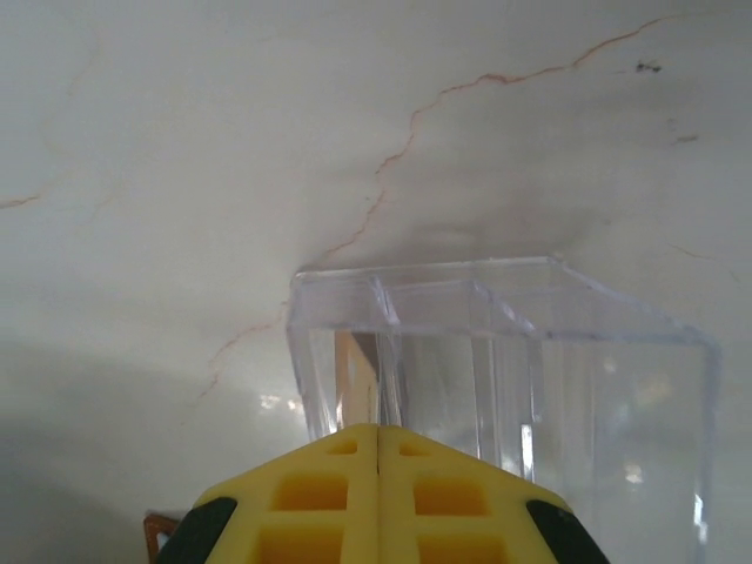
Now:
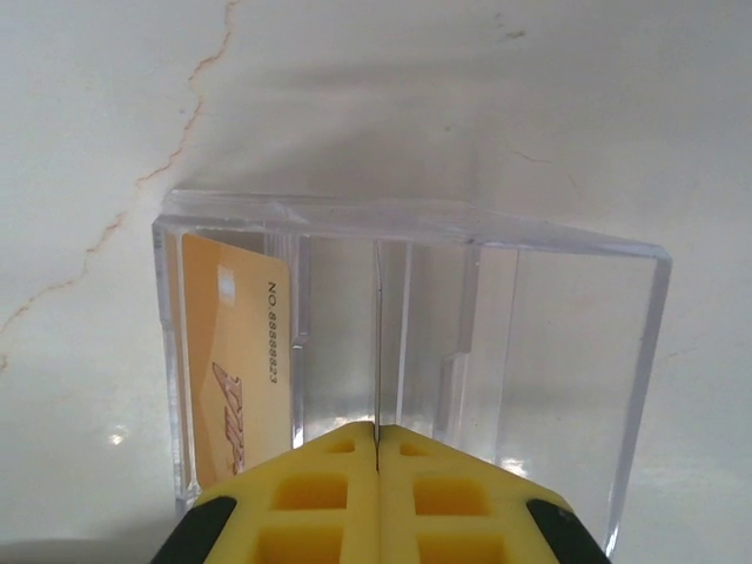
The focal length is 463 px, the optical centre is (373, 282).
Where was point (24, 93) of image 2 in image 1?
[246, 181]
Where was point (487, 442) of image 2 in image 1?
[615, 501]
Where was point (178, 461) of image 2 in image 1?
hidden
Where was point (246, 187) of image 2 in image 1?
[416, 263]
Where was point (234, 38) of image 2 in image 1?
[417, 140]
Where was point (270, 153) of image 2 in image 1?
[440, 236]
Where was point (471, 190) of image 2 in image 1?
[625, 279]
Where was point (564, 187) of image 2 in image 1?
[724, 282]
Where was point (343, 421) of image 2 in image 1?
hidden
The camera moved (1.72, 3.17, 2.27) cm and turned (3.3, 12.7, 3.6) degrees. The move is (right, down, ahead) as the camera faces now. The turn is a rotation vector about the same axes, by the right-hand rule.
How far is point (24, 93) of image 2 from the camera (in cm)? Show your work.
Match in image 1: (246, 181)
Lens distortion: small
Corrected for the turn = (246, 181) rotated by (-3.3, -12.7, -3.6) degrees = (123, 213)
Parallax in y = 213 - 93 = 120 px
Pixels from centre = 213 - 282 = -69 px
Depth = (focal length * move down - pixels from centre * move ahead) / parallax = (463 * 3.17 - (-69) * 2.27) / 120 = (1467.71 - (-156.63)) / 120 = 1624.34 / 120 = 13.5 cm
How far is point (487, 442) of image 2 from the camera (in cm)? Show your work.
Match in image 1: (615, 501)
Lens distortion: small
Corrected for the turn = (615, 501) rotated by (-3.3, -12.7, -3.6) degrees = (514, 502)
Parallax in y = 502 - 442 = 60 px
Pixels from centre = 502 - 282 = 220 px
Depth = (focal length * move down - pixels from centre * move ahead) / parallax = (463 * 3.17 - 220 * 2.27) / 60 = (1467.71 - 499.4) / 60 = 968.31 / 60 = 16.1 cm
